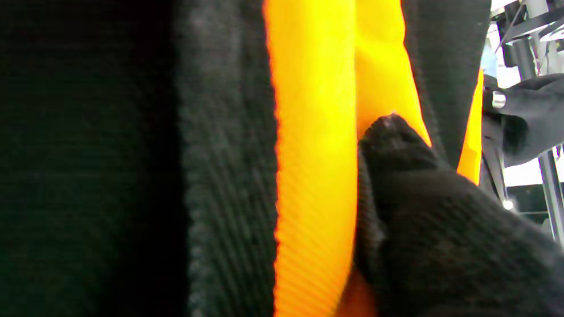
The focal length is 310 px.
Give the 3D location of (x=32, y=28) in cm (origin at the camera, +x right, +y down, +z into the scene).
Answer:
(-5.1, -2.7, 6.1)

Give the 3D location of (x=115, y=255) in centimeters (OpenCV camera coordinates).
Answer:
(-3.5, 2.1, 6.2)

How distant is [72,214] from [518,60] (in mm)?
1108

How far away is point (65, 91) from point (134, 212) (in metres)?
0.029

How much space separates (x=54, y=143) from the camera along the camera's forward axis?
0.201 feet

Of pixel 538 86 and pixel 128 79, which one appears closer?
pixel 128 79

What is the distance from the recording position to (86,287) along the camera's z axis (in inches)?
2.36

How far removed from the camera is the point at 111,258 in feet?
0.203

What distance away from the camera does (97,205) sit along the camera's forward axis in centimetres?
6.2

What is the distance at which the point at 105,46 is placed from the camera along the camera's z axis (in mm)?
64

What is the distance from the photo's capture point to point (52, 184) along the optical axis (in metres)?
0.060

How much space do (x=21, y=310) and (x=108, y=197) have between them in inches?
1.07

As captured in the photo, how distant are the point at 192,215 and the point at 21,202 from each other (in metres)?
0.034

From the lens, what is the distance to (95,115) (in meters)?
0.063

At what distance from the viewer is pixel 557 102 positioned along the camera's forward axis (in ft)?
0.983
